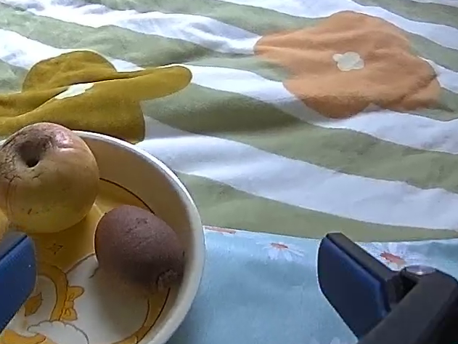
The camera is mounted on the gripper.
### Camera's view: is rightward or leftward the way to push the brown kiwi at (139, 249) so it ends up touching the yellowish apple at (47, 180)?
leftward

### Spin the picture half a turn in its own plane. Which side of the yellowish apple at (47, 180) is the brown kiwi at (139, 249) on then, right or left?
left

